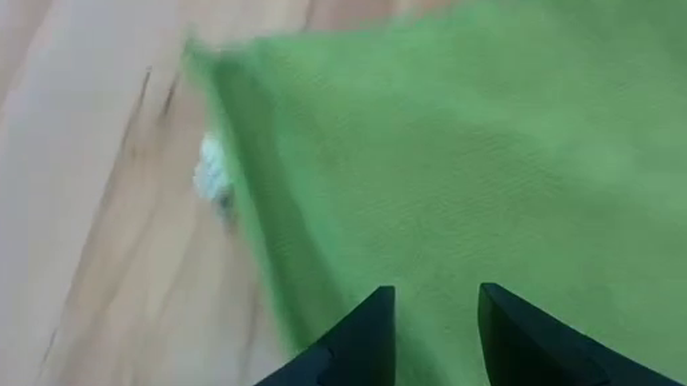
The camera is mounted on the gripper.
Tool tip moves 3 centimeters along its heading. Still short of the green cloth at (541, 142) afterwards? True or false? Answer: True.
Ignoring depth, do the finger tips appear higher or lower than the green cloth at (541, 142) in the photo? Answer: Lower.
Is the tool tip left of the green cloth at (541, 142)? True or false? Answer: True.
